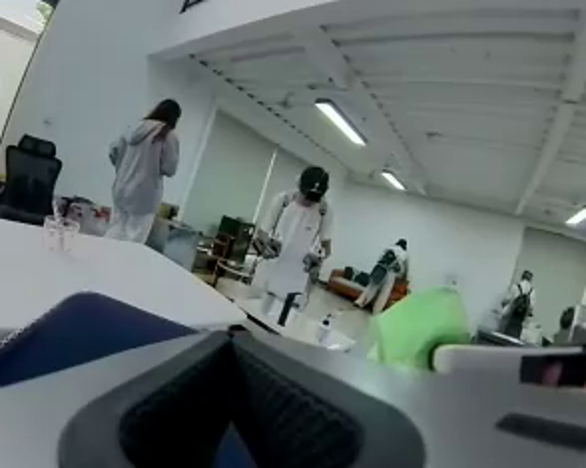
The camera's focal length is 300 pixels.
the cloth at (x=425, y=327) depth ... 23 cm.
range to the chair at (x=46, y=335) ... 32 cm.
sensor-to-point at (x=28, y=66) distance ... 192 cm.
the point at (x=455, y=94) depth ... 268 cm.
